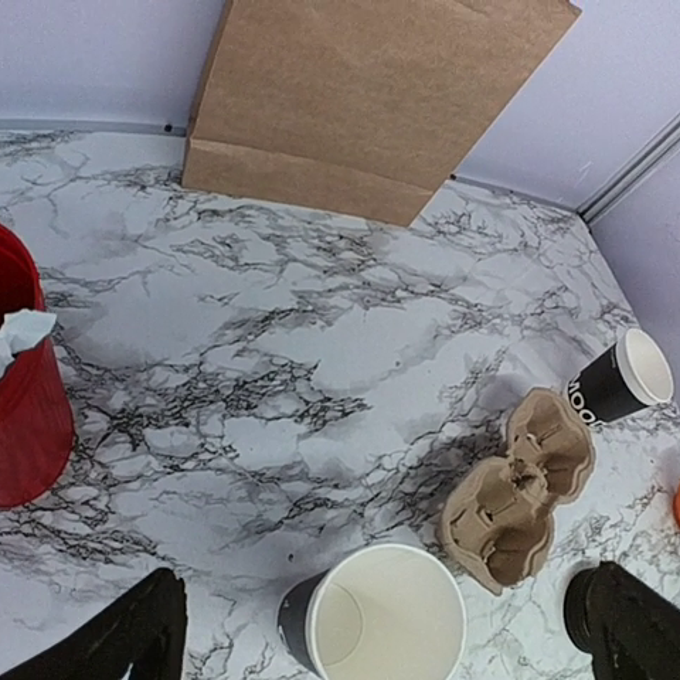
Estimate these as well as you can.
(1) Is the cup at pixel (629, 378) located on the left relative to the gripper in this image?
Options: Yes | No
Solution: No
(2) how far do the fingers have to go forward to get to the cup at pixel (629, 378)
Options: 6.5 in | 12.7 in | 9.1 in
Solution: 12.7 in
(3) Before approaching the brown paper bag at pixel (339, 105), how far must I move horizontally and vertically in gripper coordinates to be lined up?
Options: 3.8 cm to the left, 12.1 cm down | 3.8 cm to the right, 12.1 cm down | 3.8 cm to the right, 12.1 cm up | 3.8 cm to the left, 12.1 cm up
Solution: 3.8 cm to the left, 12.1 cm up
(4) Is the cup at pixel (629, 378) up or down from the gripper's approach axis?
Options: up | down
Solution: down
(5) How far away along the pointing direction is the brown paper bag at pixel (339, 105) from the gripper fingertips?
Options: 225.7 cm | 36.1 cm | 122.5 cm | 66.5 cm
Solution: 36.1 cm
